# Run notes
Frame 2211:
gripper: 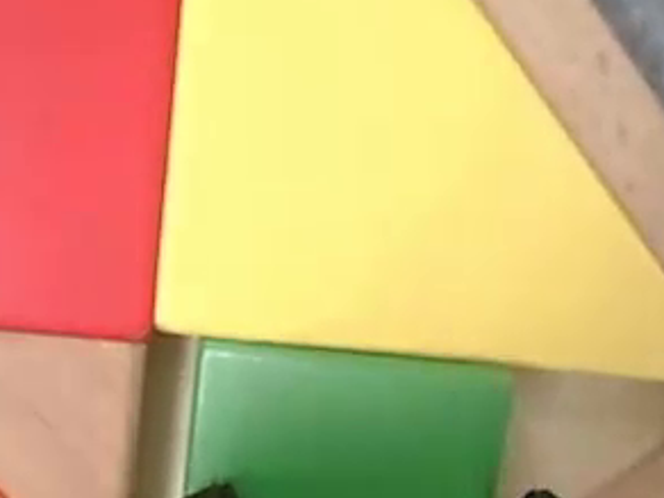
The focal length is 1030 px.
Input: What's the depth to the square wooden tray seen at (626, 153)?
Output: 11.9 centimeters
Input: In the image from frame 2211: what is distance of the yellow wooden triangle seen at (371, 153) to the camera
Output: 11.6 centimeters
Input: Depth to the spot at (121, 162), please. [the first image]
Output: 11.3 centimeters
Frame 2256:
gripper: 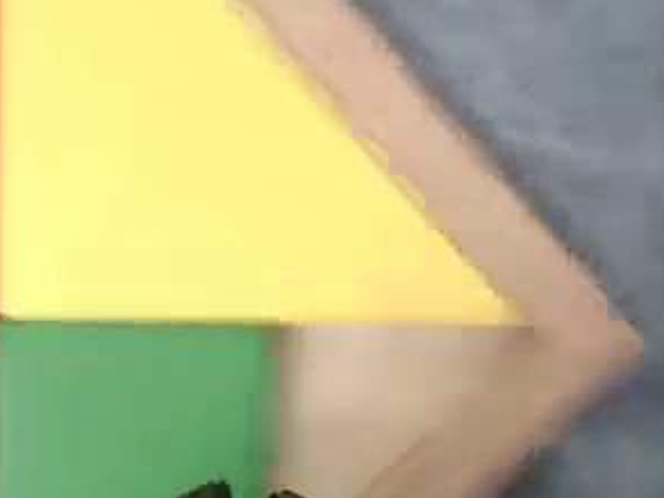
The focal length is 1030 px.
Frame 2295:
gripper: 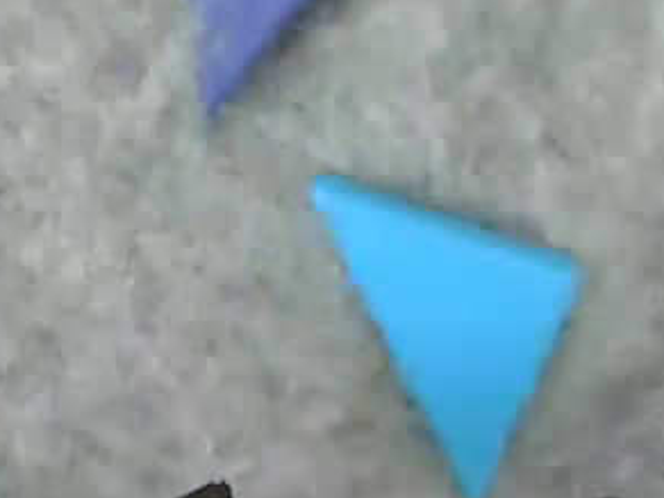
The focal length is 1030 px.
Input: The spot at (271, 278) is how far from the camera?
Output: 13.8 centimeters
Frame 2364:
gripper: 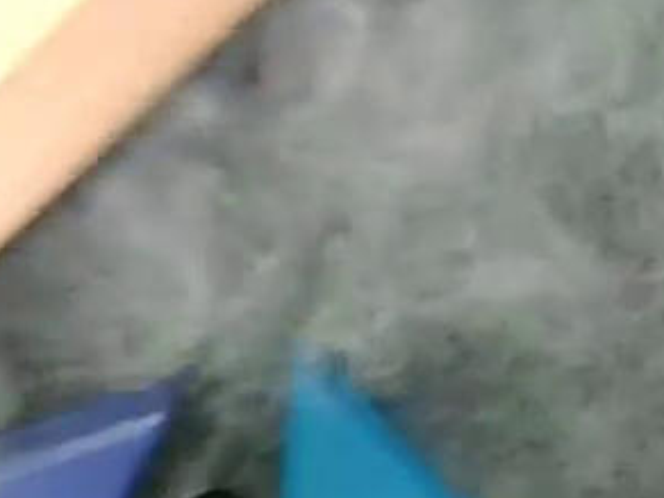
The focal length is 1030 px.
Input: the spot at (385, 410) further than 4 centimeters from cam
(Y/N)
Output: Y
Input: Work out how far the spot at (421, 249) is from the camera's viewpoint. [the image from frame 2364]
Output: 10.2 centimeters
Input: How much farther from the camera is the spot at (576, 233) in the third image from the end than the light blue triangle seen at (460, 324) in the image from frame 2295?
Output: 2.1 centimeters
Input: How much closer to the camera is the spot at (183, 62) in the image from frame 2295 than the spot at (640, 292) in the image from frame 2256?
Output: 2.4 centimeters
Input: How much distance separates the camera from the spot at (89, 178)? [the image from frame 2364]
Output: 9.9 centimeters
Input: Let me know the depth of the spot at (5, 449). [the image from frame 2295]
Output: 14.5 centimeters
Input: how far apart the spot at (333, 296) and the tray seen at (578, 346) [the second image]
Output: 3.4 centimeters
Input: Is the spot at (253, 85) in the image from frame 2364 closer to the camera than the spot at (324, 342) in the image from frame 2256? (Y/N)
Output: Y
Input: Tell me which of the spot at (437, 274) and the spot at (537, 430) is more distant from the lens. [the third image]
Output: the spot at (537, 430)
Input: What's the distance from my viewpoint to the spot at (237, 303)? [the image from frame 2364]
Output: 10.5 centimeters
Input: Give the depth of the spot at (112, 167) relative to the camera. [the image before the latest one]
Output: 13.2 centimeters
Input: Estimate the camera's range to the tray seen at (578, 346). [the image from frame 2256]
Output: 14.2 centimeters
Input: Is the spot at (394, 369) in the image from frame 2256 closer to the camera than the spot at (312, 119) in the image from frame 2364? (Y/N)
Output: N
